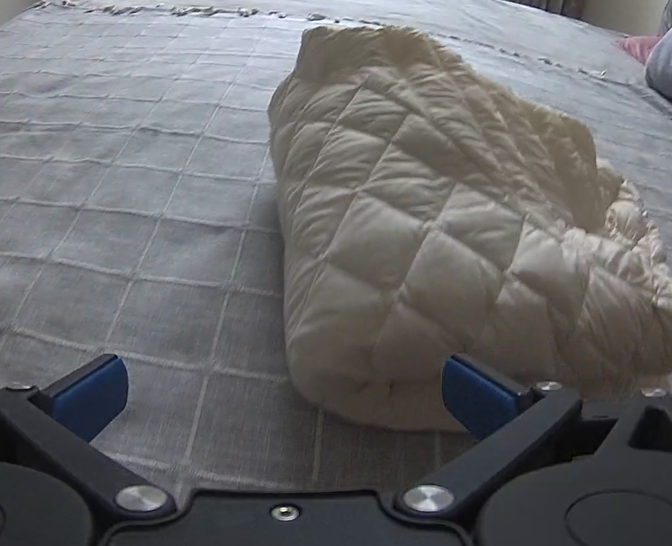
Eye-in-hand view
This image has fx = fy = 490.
the surface at (432, 301) distance from lens = 23.5 cm
nearest to cam (the grey checked bedspread seen at (64, 192)|the cream quilted jacket seen at (432, 219)) = The cream quilted jacket
the surface at (171, 272) or the surface at (395, 430) in front = The surface at (395, 430)
camera depth of the surface at (154, 469) = 24.2 cm
true distance the cream quilted jacket seen at (432, 219) to the grey checked bedspread seen at (64, 192) = 32.9 cm
closest to lens, the surface at (213, 30) or the surface at (558, 276) = The surface at (558, 276)
the surface at (632, 407) range from camera = 8.4 cm
measured distance the surface at (432, 301) to the surface at (395, 430) = 9.7 cm
